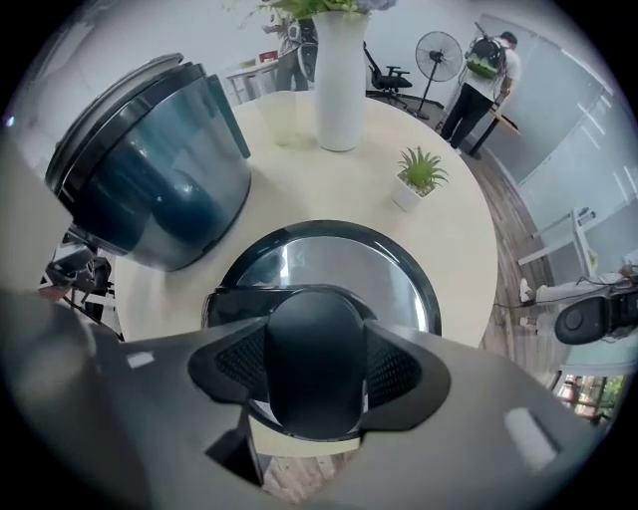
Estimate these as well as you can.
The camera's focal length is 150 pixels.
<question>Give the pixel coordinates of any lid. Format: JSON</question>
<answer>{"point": [333, 259]}</answer>
